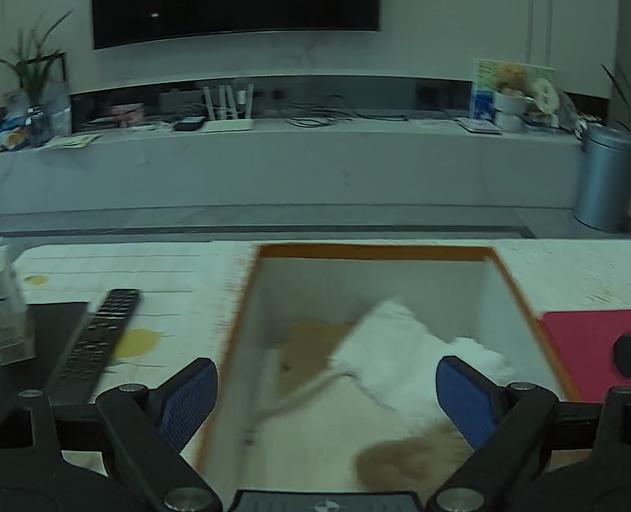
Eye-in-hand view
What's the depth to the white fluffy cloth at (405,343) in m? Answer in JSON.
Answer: {"answer_m": 0.406}
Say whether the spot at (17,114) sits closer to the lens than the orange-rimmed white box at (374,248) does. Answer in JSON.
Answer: {"answer": false}
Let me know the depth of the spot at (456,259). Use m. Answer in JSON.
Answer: {"answer_m": 0.407}
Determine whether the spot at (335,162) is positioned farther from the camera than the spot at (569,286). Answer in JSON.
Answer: {"answer": true}
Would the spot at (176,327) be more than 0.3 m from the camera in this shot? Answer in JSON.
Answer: {"answer": true}
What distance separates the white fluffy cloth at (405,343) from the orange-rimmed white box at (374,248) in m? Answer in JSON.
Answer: {"answer_m": 0.090}
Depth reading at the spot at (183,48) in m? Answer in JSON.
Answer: {"answer_m": 1.796}
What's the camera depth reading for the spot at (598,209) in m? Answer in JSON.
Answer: {"answer_m": 1.649}
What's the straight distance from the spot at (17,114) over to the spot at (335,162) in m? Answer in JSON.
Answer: {"answer_m": 1.554}
